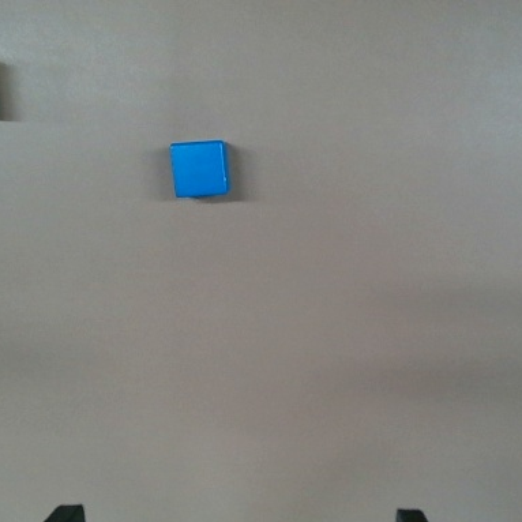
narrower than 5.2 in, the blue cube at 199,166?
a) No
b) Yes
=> b
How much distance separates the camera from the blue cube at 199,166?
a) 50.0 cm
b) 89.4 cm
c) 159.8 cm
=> a
